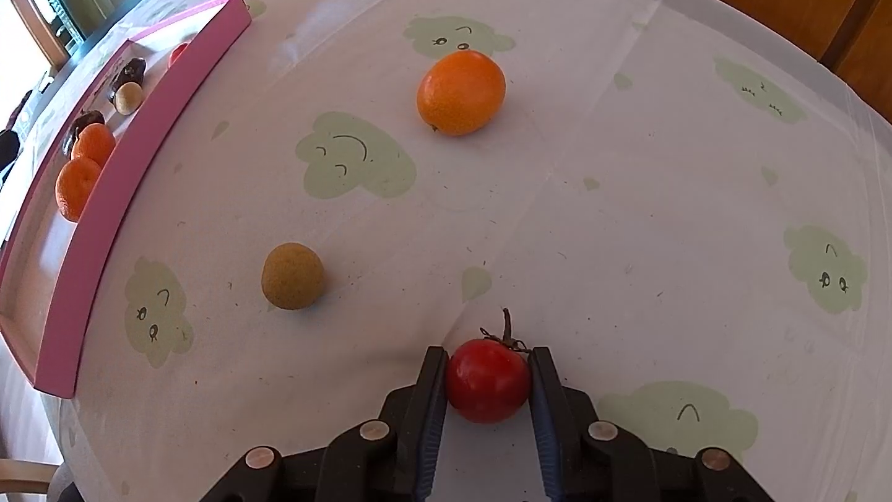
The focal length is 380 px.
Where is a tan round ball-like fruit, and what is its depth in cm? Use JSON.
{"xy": [294, 270], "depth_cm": 11.9}
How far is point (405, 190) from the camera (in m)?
0.153
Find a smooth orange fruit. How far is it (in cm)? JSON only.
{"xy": [462, 91], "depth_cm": 14.3}
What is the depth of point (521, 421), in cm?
11.6
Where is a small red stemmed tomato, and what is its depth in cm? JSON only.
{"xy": [486, 371], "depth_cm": 10.6}
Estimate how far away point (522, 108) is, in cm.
17.0
